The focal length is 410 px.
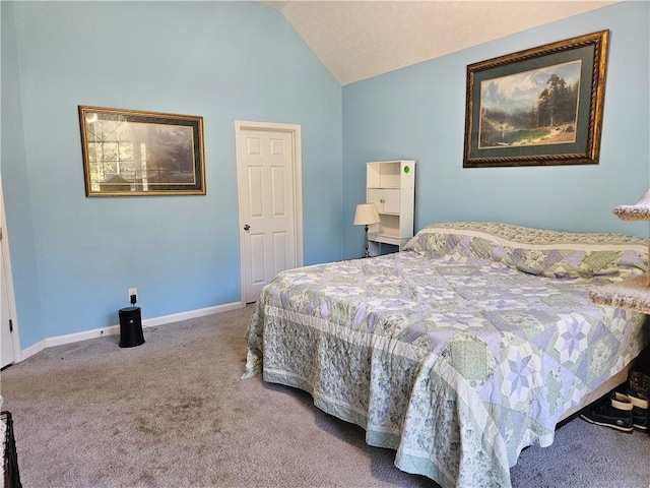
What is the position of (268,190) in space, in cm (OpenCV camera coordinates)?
(-63, -59, 451)

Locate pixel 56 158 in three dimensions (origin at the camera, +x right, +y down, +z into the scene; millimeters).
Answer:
(-2121, -677, 3203)

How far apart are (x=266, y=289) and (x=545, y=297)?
5.39 ft

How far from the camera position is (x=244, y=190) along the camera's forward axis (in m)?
4.28

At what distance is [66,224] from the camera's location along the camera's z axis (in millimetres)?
3301

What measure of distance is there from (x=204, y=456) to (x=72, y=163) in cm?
259

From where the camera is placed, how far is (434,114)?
3.83 m

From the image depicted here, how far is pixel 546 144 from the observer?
120 inches

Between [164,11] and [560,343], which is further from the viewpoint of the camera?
[164,11]

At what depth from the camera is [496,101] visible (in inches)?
131

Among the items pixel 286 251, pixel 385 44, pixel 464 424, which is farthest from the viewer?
pixel 286 251

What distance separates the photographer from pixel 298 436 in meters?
2.10

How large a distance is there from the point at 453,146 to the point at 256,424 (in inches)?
112

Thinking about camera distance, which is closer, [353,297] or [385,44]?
[353,297]

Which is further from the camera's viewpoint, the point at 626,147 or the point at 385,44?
the point at 385,44

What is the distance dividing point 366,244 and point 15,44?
3443 mm

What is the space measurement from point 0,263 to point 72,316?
0.73 m

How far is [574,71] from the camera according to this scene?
2842 millimetres

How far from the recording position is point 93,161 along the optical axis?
3.37 m

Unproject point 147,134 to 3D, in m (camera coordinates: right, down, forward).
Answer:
(-1.57, -0.97, 3.60)

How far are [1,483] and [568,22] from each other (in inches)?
149

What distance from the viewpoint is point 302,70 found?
14.7 feet

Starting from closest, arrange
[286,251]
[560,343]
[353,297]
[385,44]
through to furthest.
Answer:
1. [560,343]
2. [353,297]
3. [385,44]
4. [286,251]
